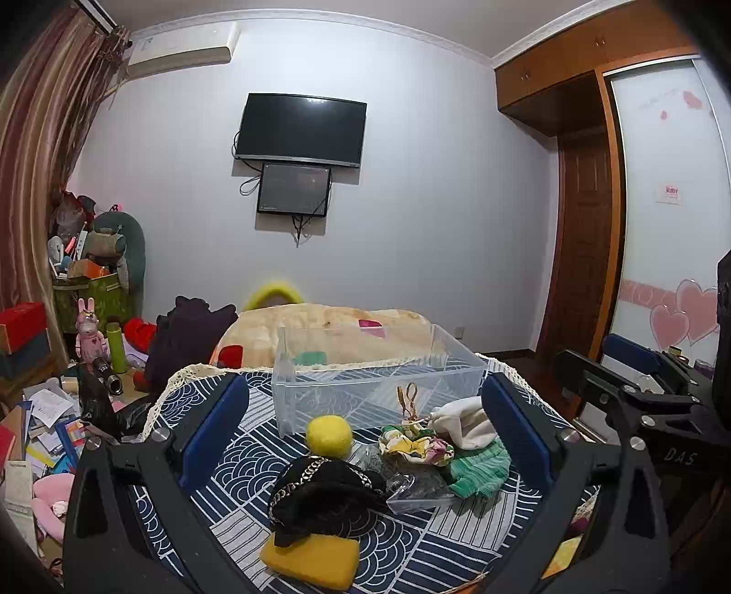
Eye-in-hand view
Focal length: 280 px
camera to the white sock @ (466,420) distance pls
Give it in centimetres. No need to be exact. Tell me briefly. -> The depth of the white sock @ (466,420) is 24cm.
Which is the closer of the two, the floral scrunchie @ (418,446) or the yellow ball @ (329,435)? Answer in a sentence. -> For the floral scrunchie @ (418,446) versus the yellow ball @ (329,435), closer to the camera is the floral scrunchie.
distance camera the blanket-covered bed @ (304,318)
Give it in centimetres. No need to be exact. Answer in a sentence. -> The distance from the camera to the blanket-covered bed @ (304,318) is 87cm.
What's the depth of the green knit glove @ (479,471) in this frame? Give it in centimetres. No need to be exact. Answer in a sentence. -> The green knit glove @ (479,471) has a depth from the camera of 20cm.
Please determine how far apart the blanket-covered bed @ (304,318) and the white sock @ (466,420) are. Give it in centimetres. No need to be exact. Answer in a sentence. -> The straight-line distance between the blanket-covered bed @ (304,318) and the white sock @ (466,420) is 69cm.
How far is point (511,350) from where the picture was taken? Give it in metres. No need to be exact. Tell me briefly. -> Point (511,350) is at a depth of 2.18m.
